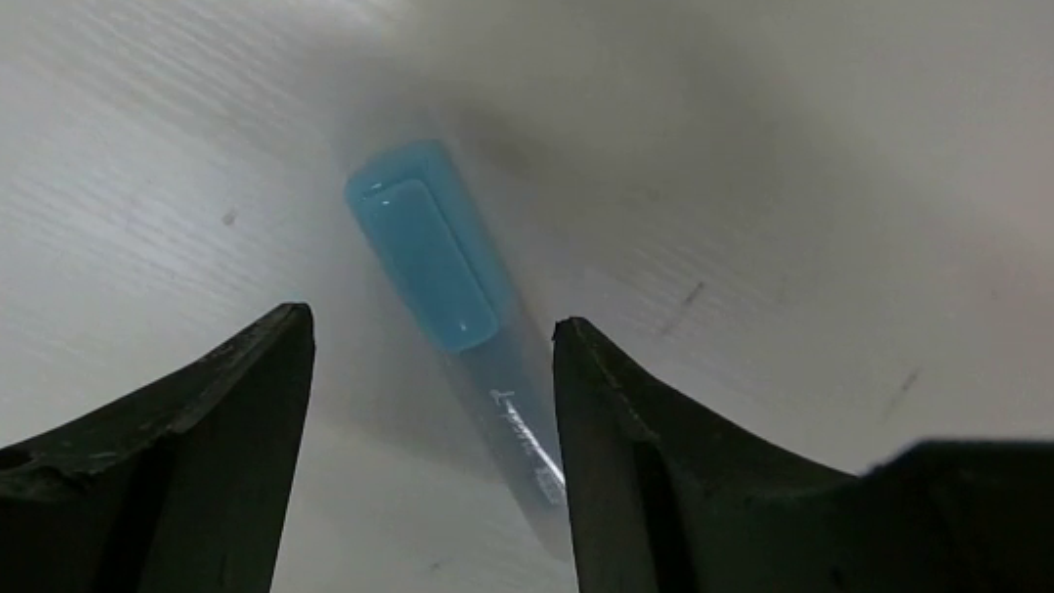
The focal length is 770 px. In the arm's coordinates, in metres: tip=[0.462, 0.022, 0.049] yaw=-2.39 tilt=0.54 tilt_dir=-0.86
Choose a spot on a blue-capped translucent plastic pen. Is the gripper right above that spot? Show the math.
Blue-capped translucent plastic pen: at (413, 208)
Going straight down, the gripper lands at: (430, 284)
Error right in the image: about -0.003 m
Error up in the image: about 0.018 m
Image right, in the arm's axes = (cos(yaw), sin(yaw)) = (cos(-2.39), sin(-2.39)) = (-0.731, -0.683)
Image up, in the arm's axes = (-sin(yaw), cos(yaw)) = (0.683, -0.731)
Move = error right * image right + error up * image up = -0.003 * (-0.731, -0.683) + 0.018 * (0.683, -0.731) = (0.014, -0.011) m
Goal = tip + move = (0.462, 0.022) + (0.014, -0.011) = (0.476, 0.011) m
Distance to move = sqrt(0.014^2 + (-0.011)^2) = 0.018 m
Lined up (within 0.02 m)? 0.018 < 0.02, so yes
